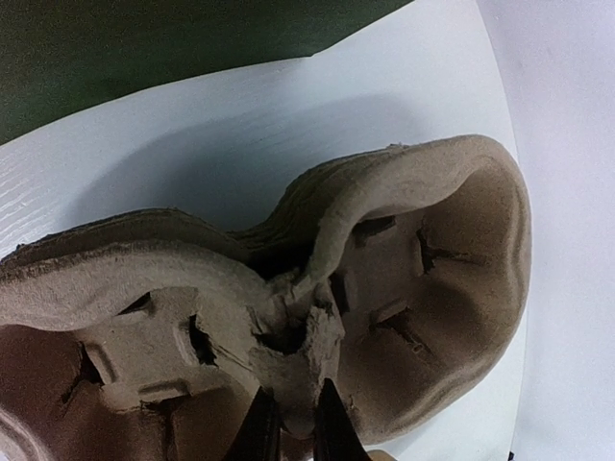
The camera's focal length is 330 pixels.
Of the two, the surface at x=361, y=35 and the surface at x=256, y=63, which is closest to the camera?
The surface at x=256, y=63
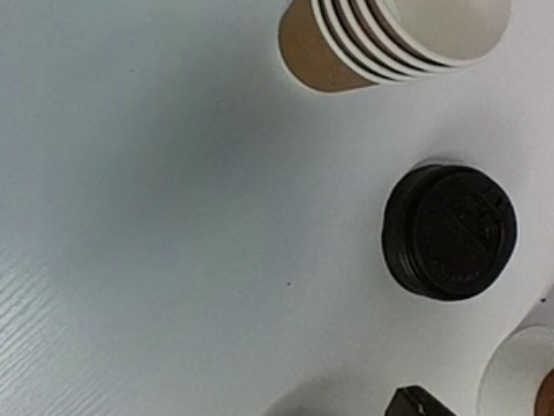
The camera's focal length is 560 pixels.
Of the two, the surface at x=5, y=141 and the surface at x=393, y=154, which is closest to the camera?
The surface at x=5, y=141
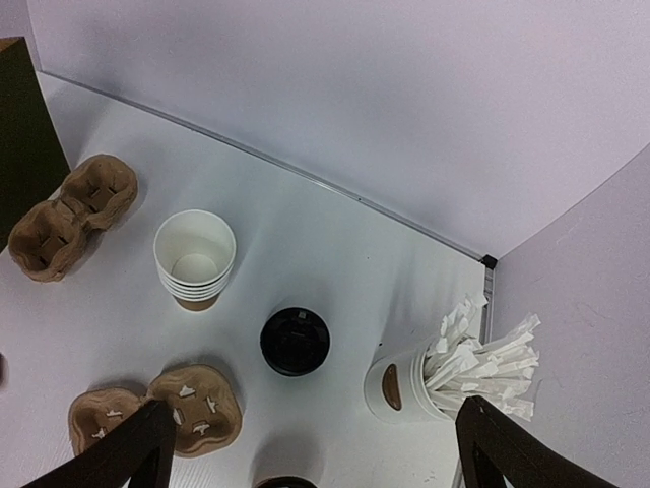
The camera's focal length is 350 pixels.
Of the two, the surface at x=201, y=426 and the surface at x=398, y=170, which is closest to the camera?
The surface at x=201, y=426
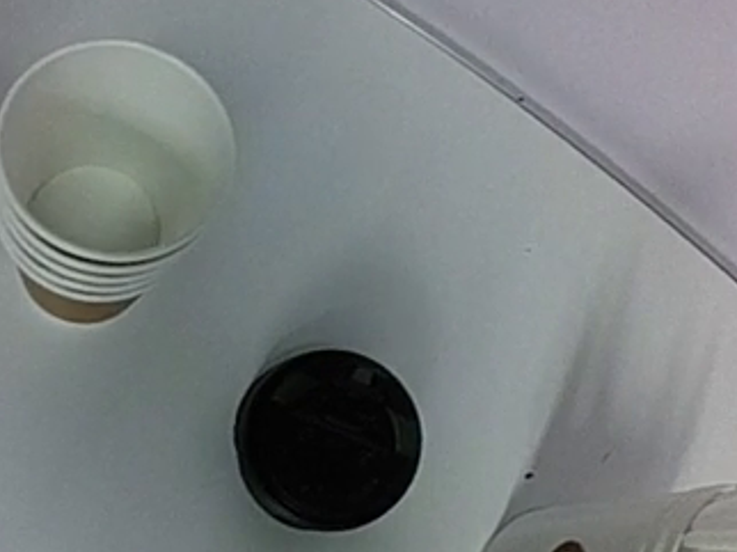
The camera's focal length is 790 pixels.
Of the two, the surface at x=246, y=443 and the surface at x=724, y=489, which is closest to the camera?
The surface at x=724, y=489
